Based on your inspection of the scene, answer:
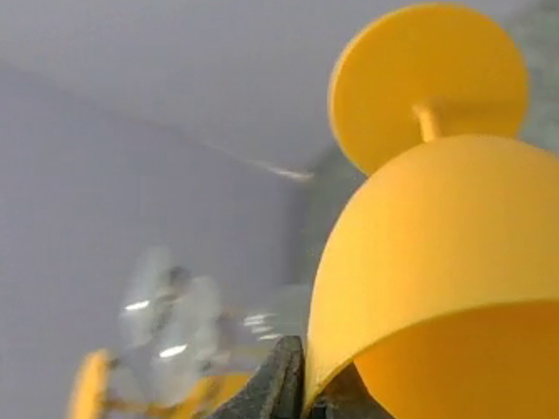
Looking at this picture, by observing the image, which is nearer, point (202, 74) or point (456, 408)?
point (456, 408)

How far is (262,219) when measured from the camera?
102.7 centimetres

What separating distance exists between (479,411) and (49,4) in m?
0.773

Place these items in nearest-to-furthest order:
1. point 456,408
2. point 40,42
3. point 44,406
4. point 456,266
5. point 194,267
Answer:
point 456,266, point 456,408, point 44,406, point 40,42, point 194,267

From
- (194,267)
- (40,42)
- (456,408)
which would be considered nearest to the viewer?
(456,408)

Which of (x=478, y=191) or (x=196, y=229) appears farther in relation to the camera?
(x=196, y=229)

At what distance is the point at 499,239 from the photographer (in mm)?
112

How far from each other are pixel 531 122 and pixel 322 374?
606mm

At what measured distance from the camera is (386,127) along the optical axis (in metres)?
0.248

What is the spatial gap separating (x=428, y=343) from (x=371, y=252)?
5.2 centimetres

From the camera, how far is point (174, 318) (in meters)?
0.369

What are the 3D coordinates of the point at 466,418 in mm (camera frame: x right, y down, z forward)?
(47, 52, 157)

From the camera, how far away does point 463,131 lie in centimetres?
24.3

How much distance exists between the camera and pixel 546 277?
10.2cm

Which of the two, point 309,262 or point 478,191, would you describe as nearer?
point 478,191

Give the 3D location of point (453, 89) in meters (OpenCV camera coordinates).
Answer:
(0.063, -0.044, 0.240)

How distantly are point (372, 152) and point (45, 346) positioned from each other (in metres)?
0.651

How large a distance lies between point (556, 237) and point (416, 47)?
14.0 cm

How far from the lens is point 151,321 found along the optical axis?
1.385ft

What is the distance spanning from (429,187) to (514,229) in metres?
0.025

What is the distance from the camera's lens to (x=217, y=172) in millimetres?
1014

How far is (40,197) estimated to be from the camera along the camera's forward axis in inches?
33.79

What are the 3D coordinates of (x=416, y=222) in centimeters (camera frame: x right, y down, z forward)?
(2.7, 0.3, 12.6)
